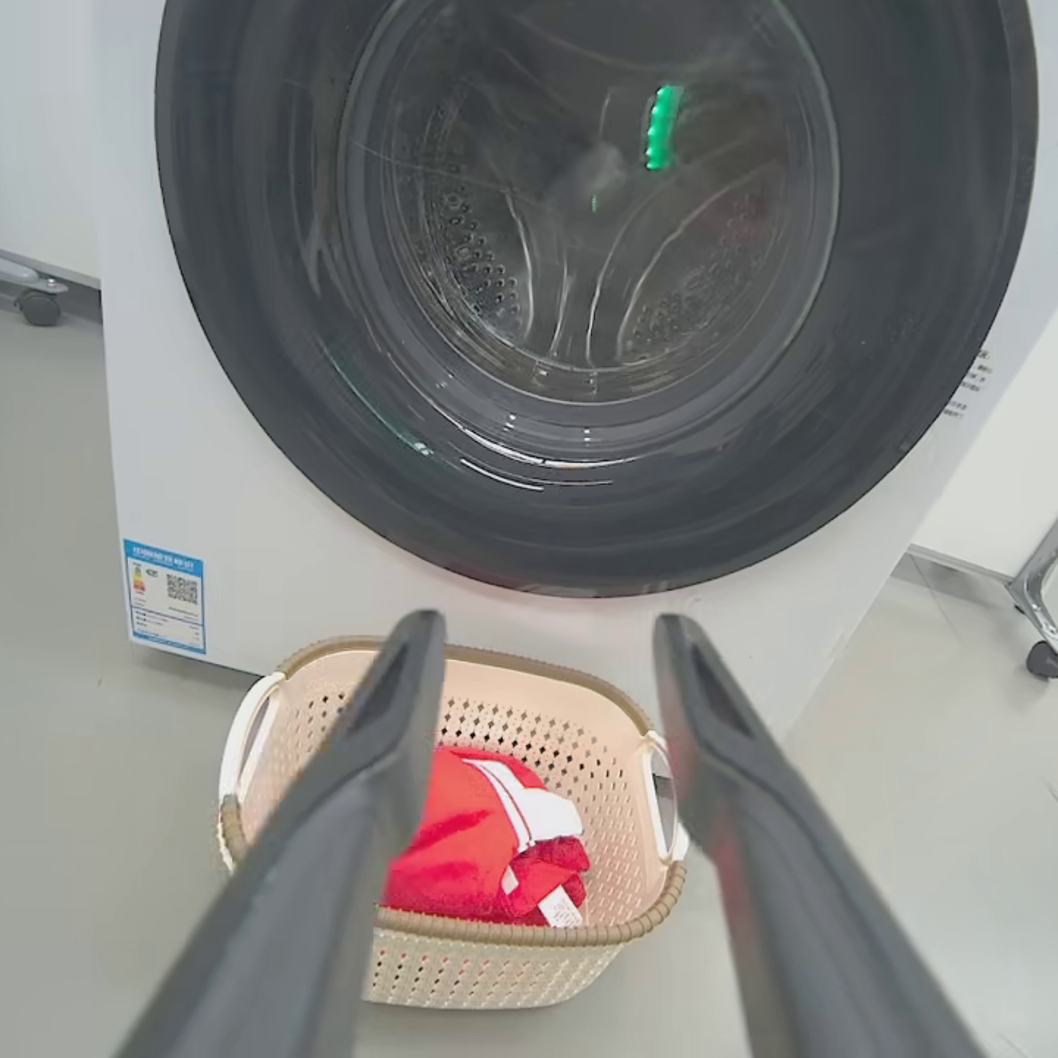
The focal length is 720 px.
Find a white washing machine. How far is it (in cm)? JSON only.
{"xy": [557, 254], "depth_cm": 45.4}
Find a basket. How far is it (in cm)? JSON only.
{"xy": [532, 710], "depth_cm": 54.3}
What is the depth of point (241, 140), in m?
0.382
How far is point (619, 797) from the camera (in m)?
0.494
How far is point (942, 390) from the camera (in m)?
0.400
